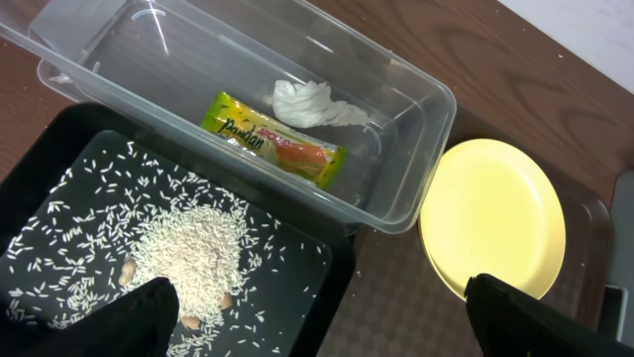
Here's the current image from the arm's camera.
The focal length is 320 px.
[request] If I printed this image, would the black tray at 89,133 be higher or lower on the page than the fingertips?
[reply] Higher.
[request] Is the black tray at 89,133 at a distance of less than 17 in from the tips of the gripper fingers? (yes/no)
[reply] Yes.
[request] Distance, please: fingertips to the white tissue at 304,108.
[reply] About 233 mm.
